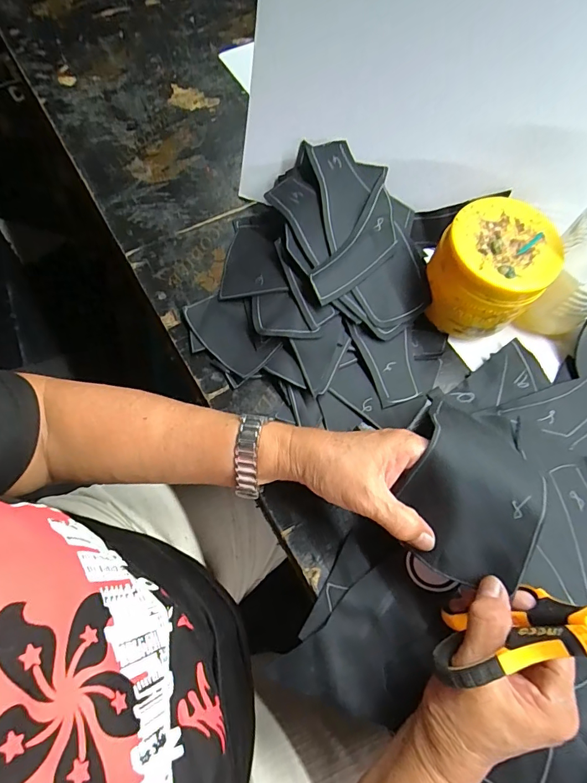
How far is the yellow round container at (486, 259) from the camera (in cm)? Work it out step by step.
Opposite edges: (492, 196), (492, 333)
Physical span ≈ 12.3 cm
Apparent span = 333 − 196 = 137 px
Focal length ≈ 420 px
Distance = focal length × physical span ÷ apparent span = 420 × 12.3 ÷ 137 = 37.7 cm
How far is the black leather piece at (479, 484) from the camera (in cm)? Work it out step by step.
Opposite edges: (500, 429), (437, 576)
Physical span ≈ 10.9 cm
Apparent span = √((500 − 437)² + (576 − 429)²) = 160 px
Distance = focal length × physical span ÷ apparent span = 420 × 10.9 ÷ 160 = 28.6 cm
